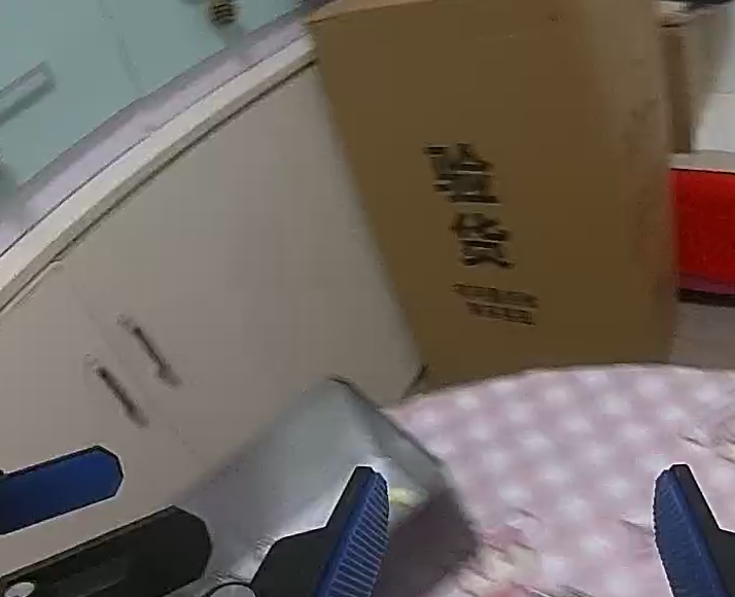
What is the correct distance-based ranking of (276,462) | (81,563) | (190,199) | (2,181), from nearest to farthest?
(81,563) → (276,462) → (2,181) → (190,199)

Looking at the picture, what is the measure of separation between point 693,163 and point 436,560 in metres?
1.067

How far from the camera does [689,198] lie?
1086 millimetres

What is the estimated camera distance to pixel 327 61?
0.923m

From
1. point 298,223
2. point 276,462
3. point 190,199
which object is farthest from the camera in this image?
point 298,223

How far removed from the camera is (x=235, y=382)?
0.940m

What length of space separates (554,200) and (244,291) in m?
0.467

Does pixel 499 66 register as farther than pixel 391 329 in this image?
No

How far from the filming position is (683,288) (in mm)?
1296

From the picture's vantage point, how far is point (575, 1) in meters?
0.649

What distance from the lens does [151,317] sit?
812mm

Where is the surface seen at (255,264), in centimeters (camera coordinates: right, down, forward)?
(-16.9, -5.1, 94.7)

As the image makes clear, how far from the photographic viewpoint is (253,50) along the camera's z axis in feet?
3.266

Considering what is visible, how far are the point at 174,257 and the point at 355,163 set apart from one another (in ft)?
1.173

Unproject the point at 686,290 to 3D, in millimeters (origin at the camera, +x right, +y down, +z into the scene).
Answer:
(708, -21, 1298)

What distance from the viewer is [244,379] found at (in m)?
0.953

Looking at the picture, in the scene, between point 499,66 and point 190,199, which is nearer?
point 499,66

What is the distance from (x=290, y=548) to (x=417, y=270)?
40.72 inches

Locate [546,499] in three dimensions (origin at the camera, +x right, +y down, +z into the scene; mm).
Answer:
(87, 101, 299)

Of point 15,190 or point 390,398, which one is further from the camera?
point 390,398

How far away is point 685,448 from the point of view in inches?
11.33

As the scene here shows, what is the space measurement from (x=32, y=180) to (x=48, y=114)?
8.6 centimetres

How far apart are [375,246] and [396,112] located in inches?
11.91
